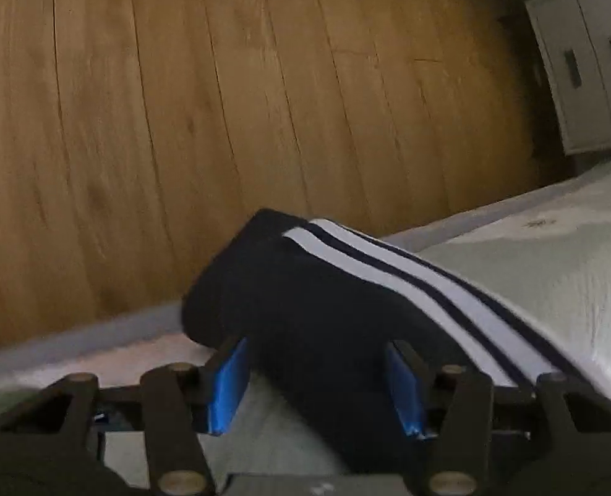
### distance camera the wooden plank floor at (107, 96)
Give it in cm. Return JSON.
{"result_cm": 64.7}

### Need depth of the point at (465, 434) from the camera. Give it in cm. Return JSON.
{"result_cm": 7.0}

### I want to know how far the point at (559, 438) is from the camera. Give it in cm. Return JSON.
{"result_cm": 6.4}

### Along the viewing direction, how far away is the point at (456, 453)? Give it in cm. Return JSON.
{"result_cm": 6.5}

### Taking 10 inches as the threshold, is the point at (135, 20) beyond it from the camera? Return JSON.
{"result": true}

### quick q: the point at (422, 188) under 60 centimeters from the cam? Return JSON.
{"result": false}

